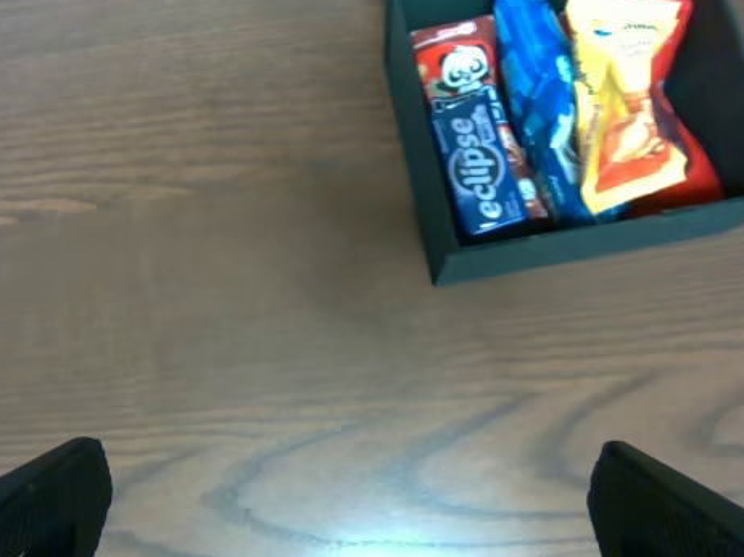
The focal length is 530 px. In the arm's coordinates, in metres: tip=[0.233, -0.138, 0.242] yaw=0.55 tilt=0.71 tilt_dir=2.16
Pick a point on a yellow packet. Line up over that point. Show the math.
Yellow packet: at (622, 23)
Spot straight below the gripper: (357, 432)
Error right in the picture ≈ 0.148 m
Error up in the picture ≈ 0.222 m
Picture right, in the arm's axes = (cos(yaw), sin(yaw)) = (cos(0.55), sin(0.55)) = (0.853, 0.523)
Picture up, in the arm's axes = (-sin(yaw), cos(yaw)) = (-0.523, 0.853)
Move = error right × picture right + error up × picture up = 0.148 × (0.853, 0.523) + 0.222 × (-0.523, 0.853) = (0.010, 0.267) m
Goal = tip + move = (0.233, -0.138) + (0.010, 0.267) = (0.243, 0.129) m
Distance to move = √(0.010² + 0.267²) = 0.267 m
Lined up before the move (within 0.02 m)? 0.267 ≥ 0.02, so no
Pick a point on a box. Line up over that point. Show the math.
Box: at (715, 92)
Spot straight below the gripper: (357, 432)
Error right in the picture ≈ 0.229 m
Error up in the picture ≈ 0.211 m
Picture right, in the arm's axes = (cos(yaw), sin(yaw)) = (cos(0.55), sin(0.55)) = (0.853, 0.523)
Picture up, in the arm's axes = (-sin(yaw), cos(yaw)) = (-0.523, 0.853)
Move = error right × picture right + error up × picture up = 0.229 × (0.853, 0.523) + 0.211 × (-0.523, 0.853) = (0.085, 0.300) m
Goal = tip + move = (0.233, -0.138) + (0.085, 0.300) = (0.318, 0.162) m
Distance to move = √(0.085² + 0.300²) = 0.312 m
Lined up before the move (within 0.02 m)? 0.312 ≥ 0.02, so no
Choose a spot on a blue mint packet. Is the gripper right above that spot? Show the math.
Blue mint packet: at (537, 65)
Spot straight below the gripper: (357, 432)
Error right in the picture ≈ 0.111 m
Error up in the picture ≈ 0.219 m
Picture right, in the arm's axes = (cos(yaw), sin(yaw)) = (cos(0.55), sin(0.55)) = (0.853, 0.523)
Picture up, in the arm's axes = (-sin(yaw), cos(yaw)) = (-0.523, 0.853)
Move = error right × picture right + error up × picture up = 0.111 × (0.853, 0.523) + 0.219 × (-0.523, 0.853) = (-0.020, 0.245) m
Goal = tip + move = (0.233, -0.138) + (-0.020, 0.245) = (0.213, 0.107) m
Distance to move = √((-0.020)² + 0.245²) = 0.246 m
Lined up (within 0.02 m)? 0.246 ≥ 0.02, so no
